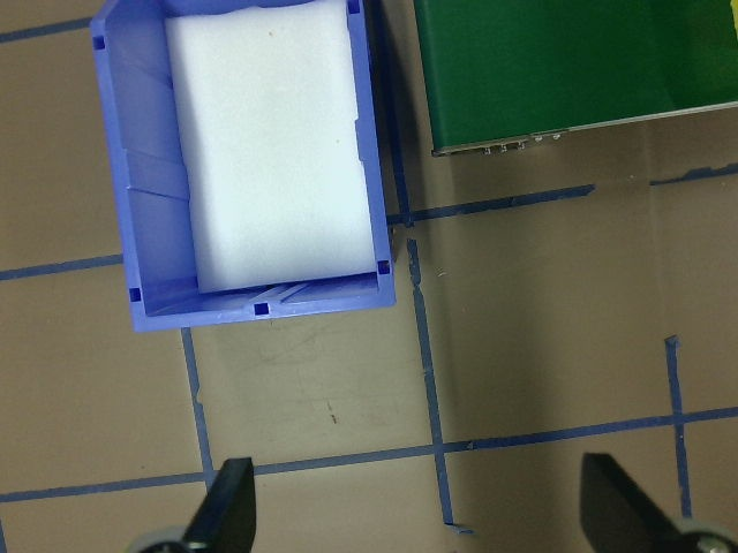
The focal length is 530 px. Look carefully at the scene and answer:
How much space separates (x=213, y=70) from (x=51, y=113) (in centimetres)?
18.7

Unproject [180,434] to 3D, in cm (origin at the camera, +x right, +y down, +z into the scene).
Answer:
(-20.4, 16.7, 56.5)

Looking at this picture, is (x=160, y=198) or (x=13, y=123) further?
(x=13, y=123)

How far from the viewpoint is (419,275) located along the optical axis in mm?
537

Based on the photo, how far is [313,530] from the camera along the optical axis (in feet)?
1.854

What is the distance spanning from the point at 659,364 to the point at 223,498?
0.521 meters

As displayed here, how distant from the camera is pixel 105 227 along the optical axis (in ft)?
1.807

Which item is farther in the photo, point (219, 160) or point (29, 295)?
point (29, 295)

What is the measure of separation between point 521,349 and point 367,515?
23.7cm

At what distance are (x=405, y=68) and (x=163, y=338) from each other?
0.369 metres

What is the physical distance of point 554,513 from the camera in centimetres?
54.9

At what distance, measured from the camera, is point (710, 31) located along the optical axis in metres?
0.440

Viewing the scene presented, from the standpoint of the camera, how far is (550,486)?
54.7 cm

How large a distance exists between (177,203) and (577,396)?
0.431m

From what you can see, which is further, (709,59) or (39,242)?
(39,242)

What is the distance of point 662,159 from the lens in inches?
20.24

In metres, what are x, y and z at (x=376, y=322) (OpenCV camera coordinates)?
(0.003, 0.046, 0.543)

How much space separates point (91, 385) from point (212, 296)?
0.181 meters

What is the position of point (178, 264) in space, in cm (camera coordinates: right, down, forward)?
(-17.5, -1.1, 47.6)

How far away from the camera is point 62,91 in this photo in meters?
0.542

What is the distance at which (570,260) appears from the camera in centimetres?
52.7
